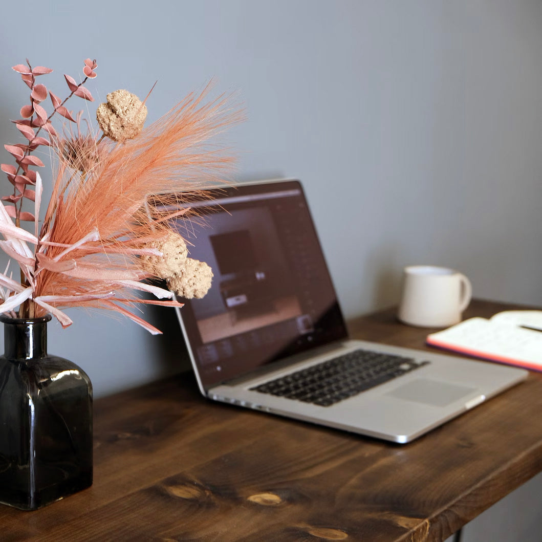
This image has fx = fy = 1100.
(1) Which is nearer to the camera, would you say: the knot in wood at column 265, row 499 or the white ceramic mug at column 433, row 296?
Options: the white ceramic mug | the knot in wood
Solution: the knot in wood
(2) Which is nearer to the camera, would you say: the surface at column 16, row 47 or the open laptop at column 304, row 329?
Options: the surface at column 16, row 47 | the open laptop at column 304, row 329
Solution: the surface at column 16, row 47
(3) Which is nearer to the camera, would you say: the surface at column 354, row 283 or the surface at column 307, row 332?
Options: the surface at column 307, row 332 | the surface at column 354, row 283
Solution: the surface at column 307, row 332
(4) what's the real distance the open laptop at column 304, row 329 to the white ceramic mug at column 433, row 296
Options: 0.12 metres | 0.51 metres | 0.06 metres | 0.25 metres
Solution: 0.25 metres
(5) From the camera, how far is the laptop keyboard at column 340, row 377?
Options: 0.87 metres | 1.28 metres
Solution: 1.28 metres
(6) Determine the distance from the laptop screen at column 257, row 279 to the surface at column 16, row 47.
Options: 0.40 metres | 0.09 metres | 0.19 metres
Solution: 0.40 metres
